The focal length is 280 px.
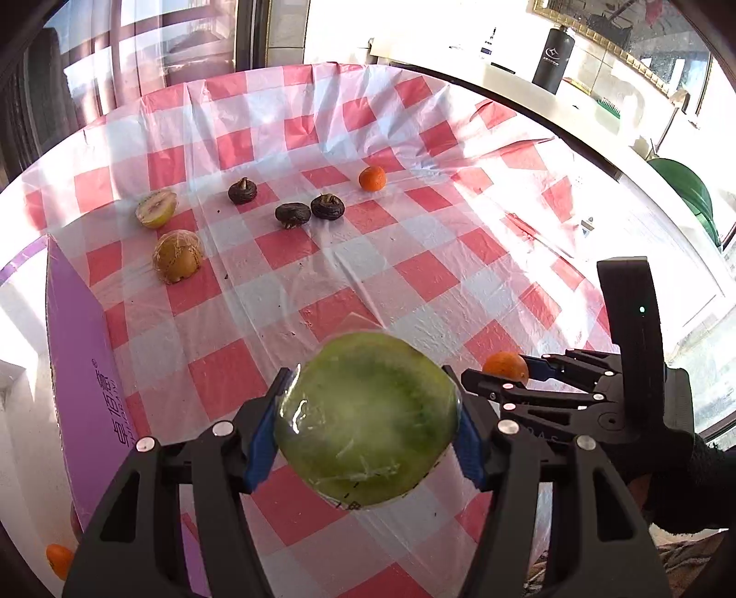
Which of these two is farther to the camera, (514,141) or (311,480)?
(514,141)

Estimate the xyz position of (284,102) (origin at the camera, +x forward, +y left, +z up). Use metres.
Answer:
(0.334, 0.123, 0.300)

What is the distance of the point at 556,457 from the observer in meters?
0.06

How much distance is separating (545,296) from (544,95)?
1.376ft

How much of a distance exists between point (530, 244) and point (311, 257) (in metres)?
0.33

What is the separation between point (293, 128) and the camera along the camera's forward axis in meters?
0.38

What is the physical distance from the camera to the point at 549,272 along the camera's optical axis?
35.2cm

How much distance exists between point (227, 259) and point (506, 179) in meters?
0.40

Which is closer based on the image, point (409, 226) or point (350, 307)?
point (350, 307)

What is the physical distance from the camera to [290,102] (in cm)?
34.1

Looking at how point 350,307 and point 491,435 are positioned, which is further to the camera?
point 350,307

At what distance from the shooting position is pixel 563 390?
24.0cm

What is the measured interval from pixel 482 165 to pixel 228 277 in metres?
0.39

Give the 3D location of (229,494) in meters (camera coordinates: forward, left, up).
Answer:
(0.051, 0.033, -0.046)

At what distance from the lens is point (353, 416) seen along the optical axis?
0.09 m

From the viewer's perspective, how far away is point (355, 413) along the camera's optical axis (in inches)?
3.38

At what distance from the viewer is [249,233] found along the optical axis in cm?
30.2
